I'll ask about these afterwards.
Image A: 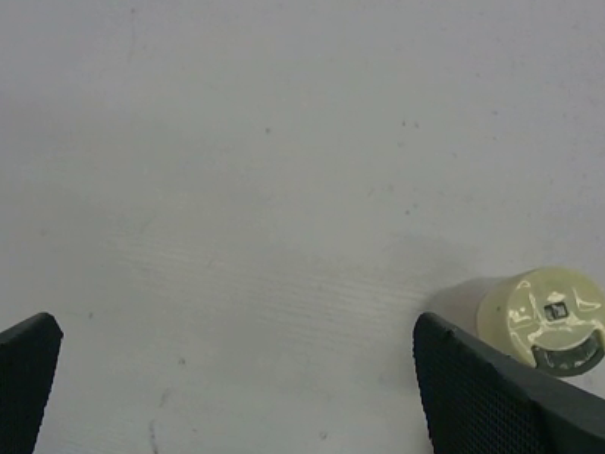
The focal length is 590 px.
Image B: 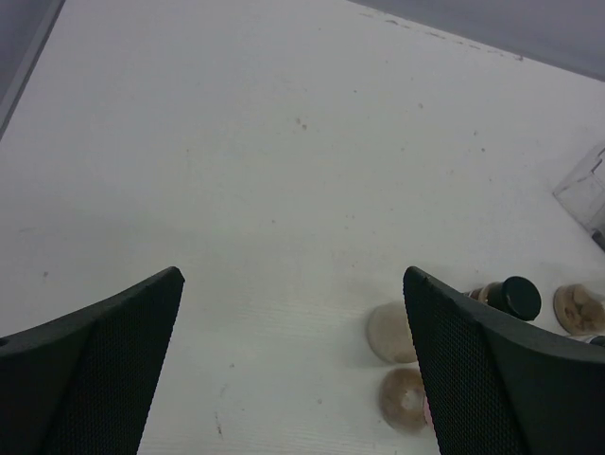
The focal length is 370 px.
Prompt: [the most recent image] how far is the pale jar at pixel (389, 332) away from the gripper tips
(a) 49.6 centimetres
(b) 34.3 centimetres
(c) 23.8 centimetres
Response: c

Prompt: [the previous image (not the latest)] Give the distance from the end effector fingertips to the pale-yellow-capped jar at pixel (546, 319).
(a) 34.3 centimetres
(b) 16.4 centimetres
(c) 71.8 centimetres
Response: b

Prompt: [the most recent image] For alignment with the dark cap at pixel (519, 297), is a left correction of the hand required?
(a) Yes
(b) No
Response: b

